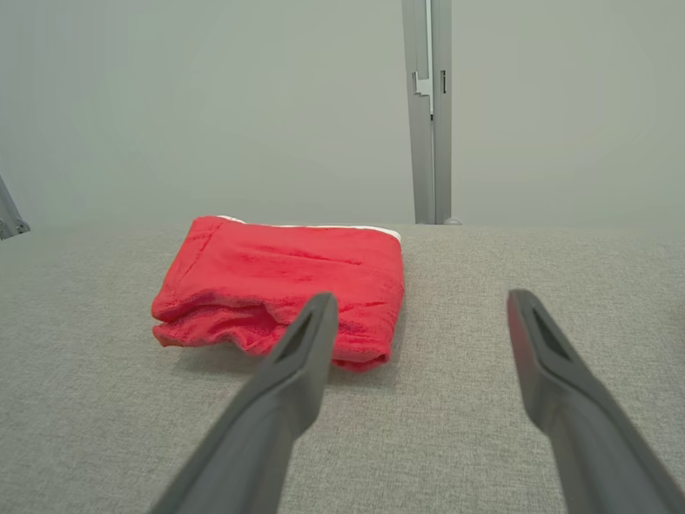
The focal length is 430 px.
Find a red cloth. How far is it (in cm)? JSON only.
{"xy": [250, 268], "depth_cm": 29.1}
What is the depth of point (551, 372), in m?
0.082
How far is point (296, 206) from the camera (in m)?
0.863
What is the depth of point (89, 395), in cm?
28.2
